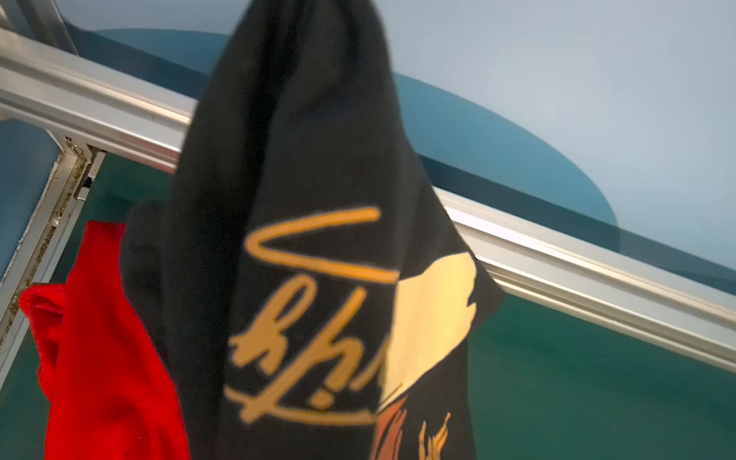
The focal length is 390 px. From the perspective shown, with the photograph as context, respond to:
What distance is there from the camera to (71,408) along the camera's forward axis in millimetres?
173

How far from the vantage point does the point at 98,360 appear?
18.6cm

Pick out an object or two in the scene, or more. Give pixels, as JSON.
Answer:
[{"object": "black cloth", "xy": [297, 172]}]

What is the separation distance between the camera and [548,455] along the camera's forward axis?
30.3 cm

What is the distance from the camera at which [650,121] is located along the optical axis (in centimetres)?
20.8

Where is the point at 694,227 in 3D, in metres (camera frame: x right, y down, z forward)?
(0.187, -0.001, 0.276)

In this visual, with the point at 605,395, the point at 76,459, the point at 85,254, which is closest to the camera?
the point at 76,459

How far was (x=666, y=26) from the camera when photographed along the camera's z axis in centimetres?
16.5

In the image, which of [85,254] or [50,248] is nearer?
[85,254]

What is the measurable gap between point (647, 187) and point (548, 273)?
2.73 inches

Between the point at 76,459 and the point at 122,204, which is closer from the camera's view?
the point at 76,459

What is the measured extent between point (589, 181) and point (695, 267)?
0.379 feet

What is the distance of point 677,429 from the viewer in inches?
13.42

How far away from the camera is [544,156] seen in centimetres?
24.1

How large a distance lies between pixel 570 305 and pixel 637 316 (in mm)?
32

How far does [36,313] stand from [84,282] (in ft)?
0.102

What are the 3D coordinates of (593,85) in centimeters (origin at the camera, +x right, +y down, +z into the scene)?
(9.4, -5.8, 19.3)

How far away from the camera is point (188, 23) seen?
0.618ft
